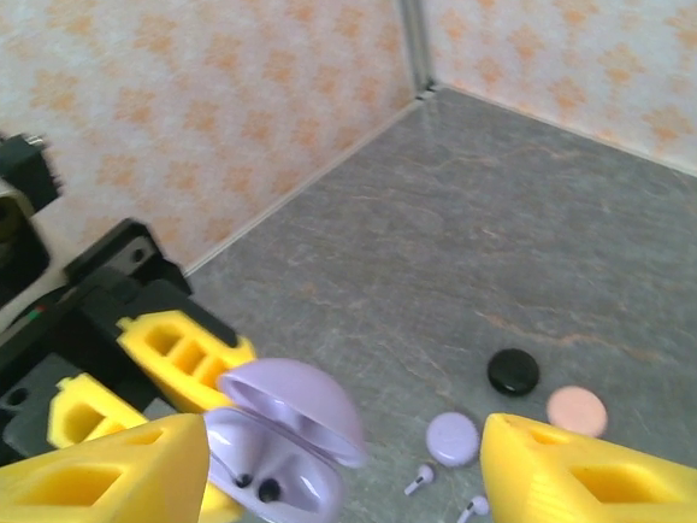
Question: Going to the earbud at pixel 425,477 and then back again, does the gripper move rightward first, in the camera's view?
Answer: yes

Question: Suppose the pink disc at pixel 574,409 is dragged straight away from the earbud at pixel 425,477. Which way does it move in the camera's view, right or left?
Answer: right

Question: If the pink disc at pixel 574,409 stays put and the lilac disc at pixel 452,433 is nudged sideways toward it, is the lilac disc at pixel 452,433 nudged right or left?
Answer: right

